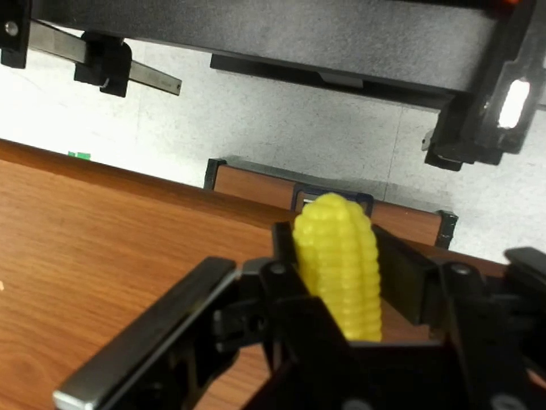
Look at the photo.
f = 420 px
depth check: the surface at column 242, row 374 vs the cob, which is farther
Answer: Of the pair the surface at column 242, row 374 and the cob, the one farther out is the surface at column 242, row 374.
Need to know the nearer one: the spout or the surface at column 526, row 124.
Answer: I'd need a view that shows the spout, and this one doesn't.
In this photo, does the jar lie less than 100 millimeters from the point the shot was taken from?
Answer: I can't answer that: there isn't a jar in the photo.
